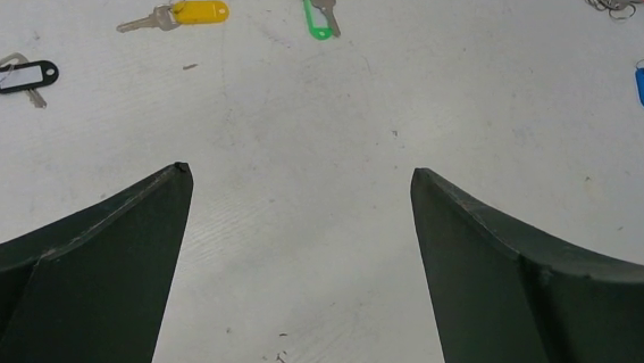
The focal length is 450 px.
**How far does the arm still need to advance before the fingertips are even with the yellow-tagged key @ column 187, row 11?**
9.6 inches.

**Do we move right or left to line up with the yellow-tagged key @ column 187, row 11?**
Left.

